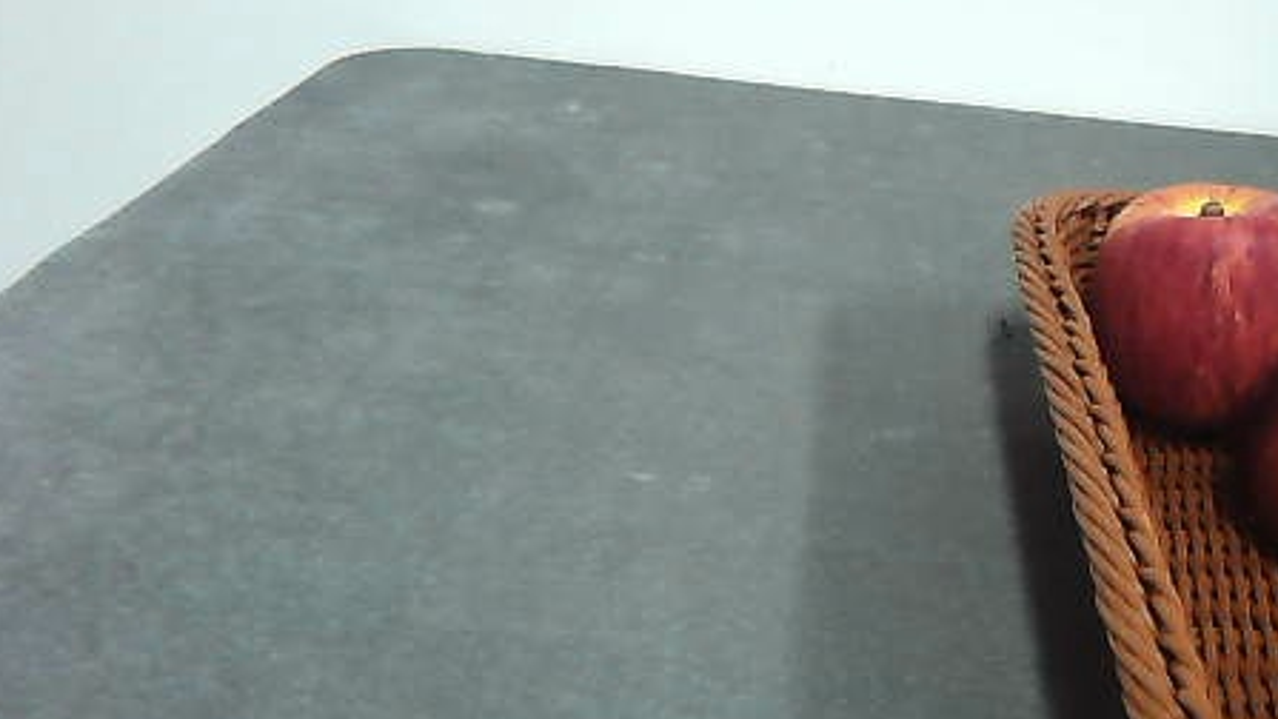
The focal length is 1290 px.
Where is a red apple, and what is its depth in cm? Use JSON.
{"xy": [1210, 292], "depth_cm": 36.2}
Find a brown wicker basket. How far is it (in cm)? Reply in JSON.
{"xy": [1268, 671], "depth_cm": 31.2}
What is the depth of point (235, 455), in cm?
36.6
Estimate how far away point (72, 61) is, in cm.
70.4
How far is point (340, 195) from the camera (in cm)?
53.2
